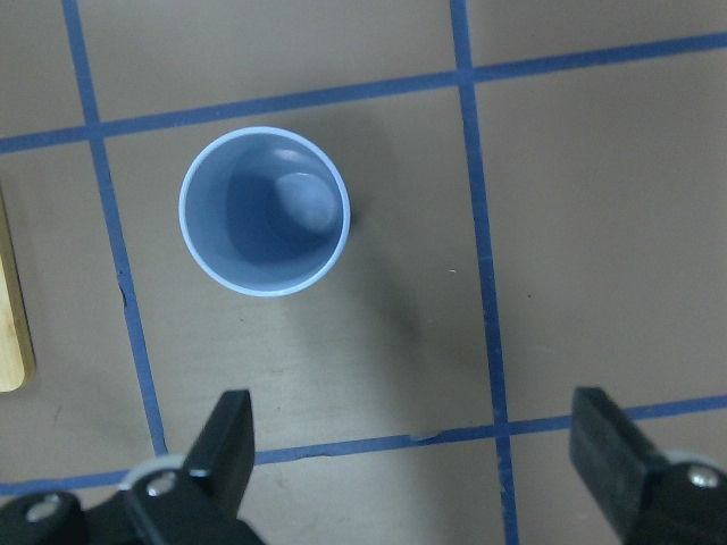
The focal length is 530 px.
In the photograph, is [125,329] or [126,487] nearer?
[126,487]

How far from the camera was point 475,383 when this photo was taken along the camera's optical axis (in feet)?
1.20

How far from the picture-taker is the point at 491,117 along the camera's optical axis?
339 millimetres

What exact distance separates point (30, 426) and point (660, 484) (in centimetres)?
41.7

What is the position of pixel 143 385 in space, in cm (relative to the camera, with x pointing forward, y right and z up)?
(37.2, -15.7, -7.8)

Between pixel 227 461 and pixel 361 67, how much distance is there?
281mm

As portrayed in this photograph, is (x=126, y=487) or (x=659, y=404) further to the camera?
(x=659, y=404)

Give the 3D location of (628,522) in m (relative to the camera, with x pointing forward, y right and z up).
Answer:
(0.106, 0.053, -0.050)

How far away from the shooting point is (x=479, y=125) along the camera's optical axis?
1.115 ft

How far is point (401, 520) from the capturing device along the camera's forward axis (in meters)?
0.38

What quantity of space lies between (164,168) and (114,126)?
0.135ft

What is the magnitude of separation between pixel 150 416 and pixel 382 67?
0.29 metres

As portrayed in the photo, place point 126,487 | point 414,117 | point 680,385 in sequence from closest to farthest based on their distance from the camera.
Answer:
point 126,487
point 414,117
point 680,385

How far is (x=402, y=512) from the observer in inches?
15.03

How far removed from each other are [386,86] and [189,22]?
0.433 feet

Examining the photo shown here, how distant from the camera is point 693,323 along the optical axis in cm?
35.8

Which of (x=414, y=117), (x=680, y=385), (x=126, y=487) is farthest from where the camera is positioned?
(x=680, y=385)

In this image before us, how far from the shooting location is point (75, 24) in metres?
0.34

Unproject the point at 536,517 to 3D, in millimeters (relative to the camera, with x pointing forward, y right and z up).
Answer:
(380, 123, -175)

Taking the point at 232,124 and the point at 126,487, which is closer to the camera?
the point at 126,487

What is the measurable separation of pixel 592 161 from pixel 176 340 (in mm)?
306

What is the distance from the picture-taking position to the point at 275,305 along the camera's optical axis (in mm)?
363

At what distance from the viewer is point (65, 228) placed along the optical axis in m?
0.36
